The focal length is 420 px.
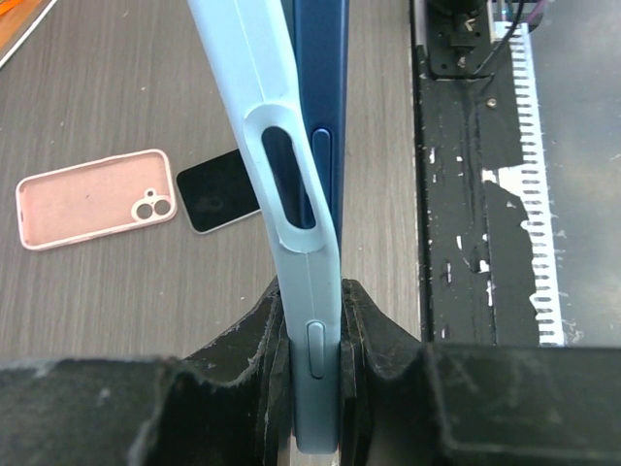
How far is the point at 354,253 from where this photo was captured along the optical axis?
1.371 ft

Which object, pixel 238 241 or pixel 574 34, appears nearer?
pixel 238 241

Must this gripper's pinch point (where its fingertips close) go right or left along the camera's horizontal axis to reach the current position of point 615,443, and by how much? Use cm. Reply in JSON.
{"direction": "right", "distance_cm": 2.0}

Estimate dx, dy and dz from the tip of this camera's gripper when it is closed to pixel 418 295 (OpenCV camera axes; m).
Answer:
(0.104, 0.043, 0.260)

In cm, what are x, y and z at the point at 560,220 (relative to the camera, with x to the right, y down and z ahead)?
(25.7, -1.2, 41.9)

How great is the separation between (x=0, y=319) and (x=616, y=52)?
707 millimetres

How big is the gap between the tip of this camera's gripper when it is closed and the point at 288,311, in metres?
0.058

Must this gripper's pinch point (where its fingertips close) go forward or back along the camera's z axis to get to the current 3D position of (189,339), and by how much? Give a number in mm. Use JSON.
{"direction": "forward", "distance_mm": 253}

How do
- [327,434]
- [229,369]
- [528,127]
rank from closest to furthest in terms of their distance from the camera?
[229,369], [327,434], [528,127]

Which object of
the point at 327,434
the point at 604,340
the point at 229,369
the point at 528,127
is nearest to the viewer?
the point at 229,369

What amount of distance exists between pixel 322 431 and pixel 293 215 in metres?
0.061

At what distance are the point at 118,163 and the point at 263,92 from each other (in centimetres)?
41.4

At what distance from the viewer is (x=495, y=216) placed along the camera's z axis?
42.0 centimetres

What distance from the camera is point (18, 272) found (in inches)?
16.43

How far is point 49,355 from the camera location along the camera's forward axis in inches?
15.79

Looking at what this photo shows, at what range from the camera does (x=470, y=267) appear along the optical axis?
16.28 inches

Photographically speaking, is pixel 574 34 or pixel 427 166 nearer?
pixel 427 166

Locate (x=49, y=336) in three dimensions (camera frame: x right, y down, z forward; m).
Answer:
(-0.248, 0.098, 0.405)

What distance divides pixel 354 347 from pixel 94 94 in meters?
0.473

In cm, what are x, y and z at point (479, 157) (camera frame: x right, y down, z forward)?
(17.9, -7.9, 43.5)

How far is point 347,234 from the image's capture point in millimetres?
422

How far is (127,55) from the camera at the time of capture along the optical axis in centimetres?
46.5

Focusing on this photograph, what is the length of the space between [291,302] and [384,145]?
1.233ft

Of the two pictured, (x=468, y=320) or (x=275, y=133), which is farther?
(x=468, y=320)

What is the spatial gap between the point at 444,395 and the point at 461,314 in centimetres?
40.2

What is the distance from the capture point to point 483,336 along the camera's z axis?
39.9cm

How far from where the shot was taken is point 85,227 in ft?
1.387
